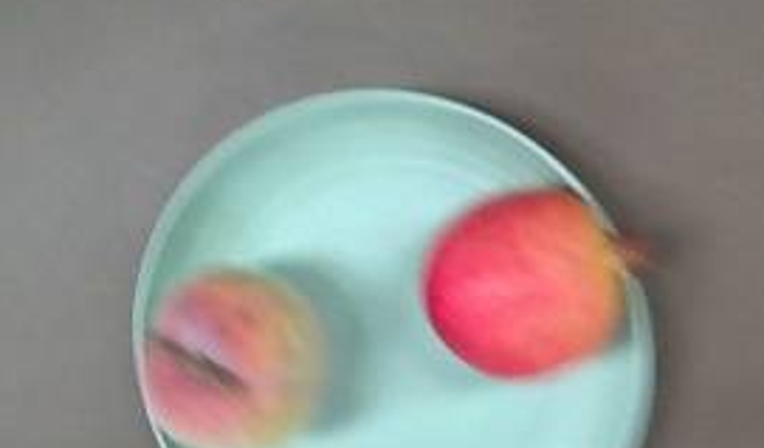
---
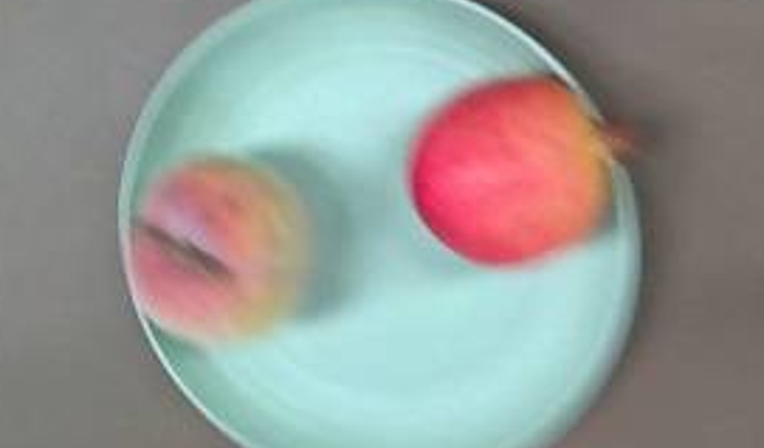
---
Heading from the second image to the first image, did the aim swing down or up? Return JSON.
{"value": "up"}
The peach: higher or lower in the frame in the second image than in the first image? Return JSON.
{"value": "higher"}
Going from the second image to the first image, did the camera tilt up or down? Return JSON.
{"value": "up"}
